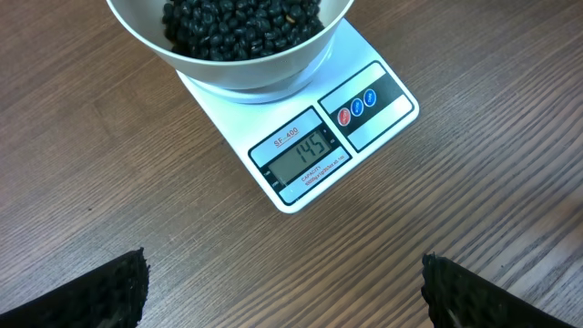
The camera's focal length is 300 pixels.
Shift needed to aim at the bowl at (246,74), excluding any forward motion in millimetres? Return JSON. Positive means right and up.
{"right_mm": -28, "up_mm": 43}

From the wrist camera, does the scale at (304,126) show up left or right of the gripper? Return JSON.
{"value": "right"}

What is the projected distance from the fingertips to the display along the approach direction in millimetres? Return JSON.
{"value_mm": 152}

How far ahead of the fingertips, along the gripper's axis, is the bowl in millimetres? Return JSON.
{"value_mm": 116}

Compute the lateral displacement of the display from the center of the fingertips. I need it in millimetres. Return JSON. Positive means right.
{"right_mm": 16}

